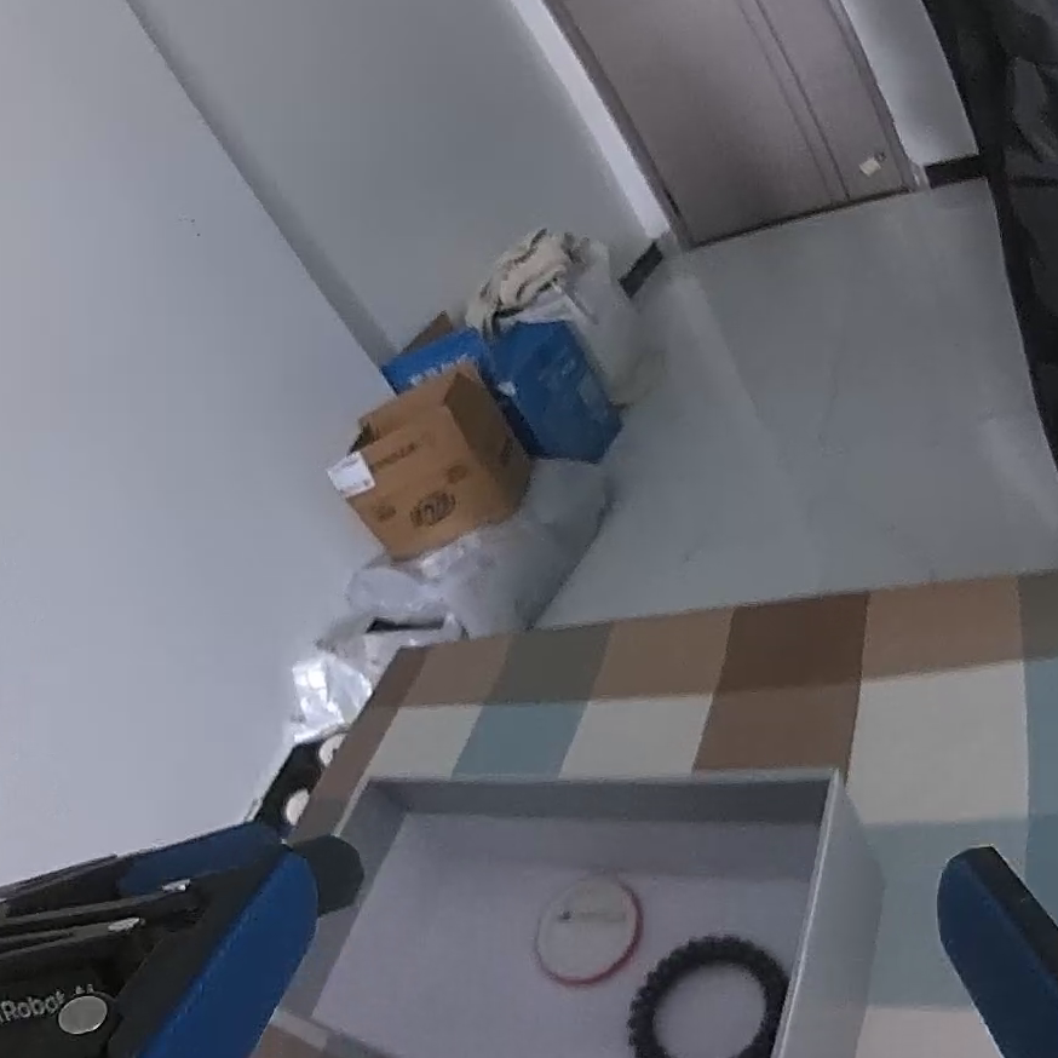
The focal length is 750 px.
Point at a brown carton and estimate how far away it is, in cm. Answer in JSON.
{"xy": [432, 467], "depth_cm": 113.1}
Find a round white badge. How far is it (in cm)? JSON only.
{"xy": [587, 932], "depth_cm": 24.6}
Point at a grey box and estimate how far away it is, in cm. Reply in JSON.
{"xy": [432, 981], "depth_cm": 26.2}
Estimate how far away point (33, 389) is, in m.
0.76
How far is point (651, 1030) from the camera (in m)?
0.21
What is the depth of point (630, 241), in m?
2.21
